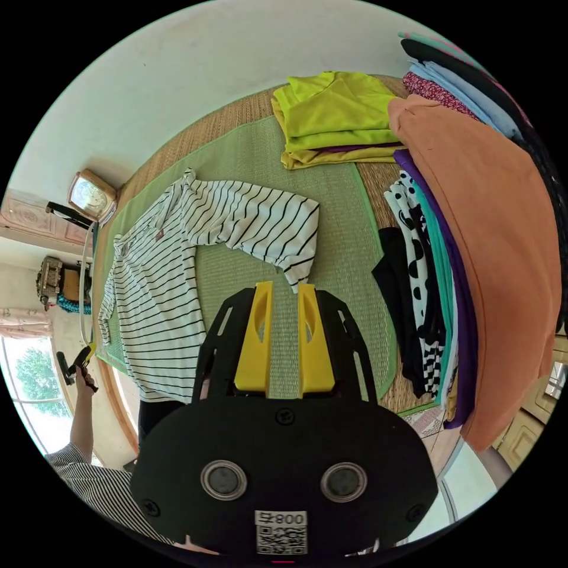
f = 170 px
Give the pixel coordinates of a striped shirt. (154, 284)
